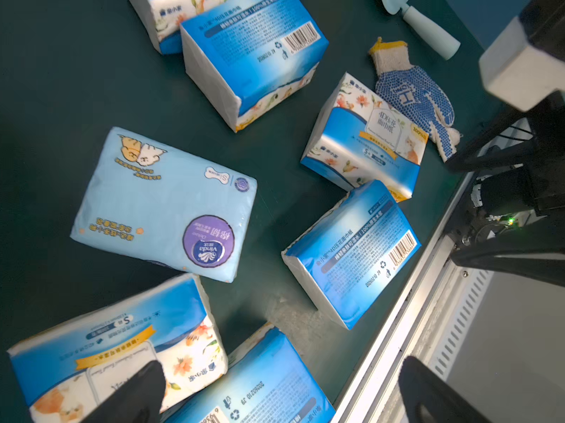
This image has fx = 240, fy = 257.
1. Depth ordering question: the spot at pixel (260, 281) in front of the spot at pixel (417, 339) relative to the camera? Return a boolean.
true
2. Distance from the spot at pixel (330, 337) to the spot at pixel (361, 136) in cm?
23.0 cm
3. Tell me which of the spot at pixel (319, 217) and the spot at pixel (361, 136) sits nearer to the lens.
the spot at pixel (361, 136)
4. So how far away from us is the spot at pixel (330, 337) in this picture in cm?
29.2 cm
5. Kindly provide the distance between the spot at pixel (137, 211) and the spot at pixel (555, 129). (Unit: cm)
33.0 cm
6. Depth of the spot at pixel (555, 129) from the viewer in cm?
17.9 cm
